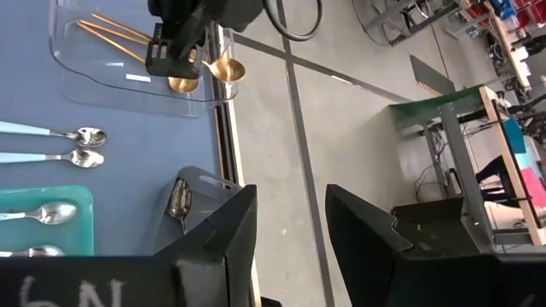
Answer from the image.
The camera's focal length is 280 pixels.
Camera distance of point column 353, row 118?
2.44 m.
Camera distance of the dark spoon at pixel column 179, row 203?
0.44 m.
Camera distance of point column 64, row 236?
0.36 m.
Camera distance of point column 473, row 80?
5.15 m.
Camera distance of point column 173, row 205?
0.43 m.
